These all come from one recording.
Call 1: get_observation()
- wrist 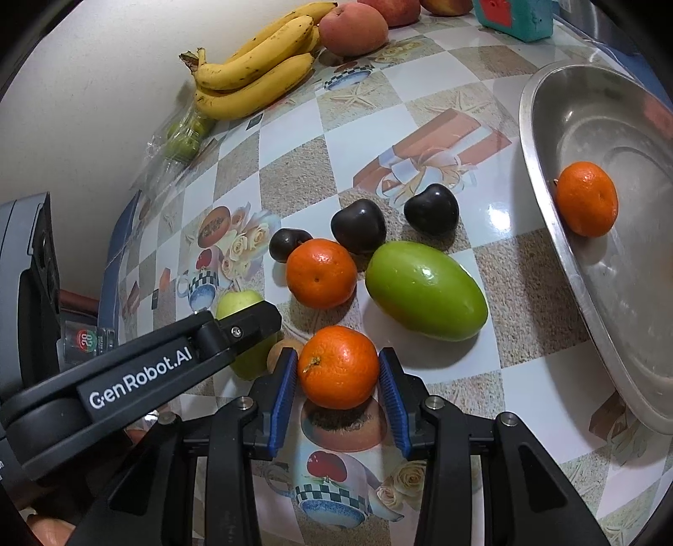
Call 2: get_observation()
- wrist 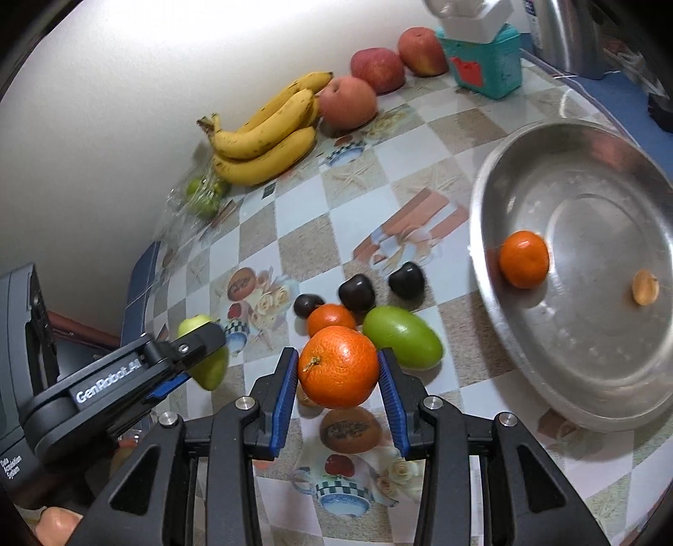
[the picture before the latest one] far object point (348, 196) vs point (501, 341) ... Point (348, 196).
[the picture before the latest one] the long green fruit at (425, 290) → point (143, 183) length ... 45.0 centimeters.
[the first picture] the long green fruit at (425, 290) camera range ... 9.2 centimeters.
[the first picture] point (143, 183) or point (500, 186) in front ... Point (500, 186).
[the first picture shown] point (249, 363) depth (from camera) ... 13.8 centimeters.
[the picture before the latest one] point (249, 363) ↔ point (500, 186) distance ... 17.1 centimeters.
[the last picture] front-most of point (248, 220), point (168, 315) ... Point (248, 220).
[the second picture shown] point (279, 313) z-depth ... 24.3 centimeters.
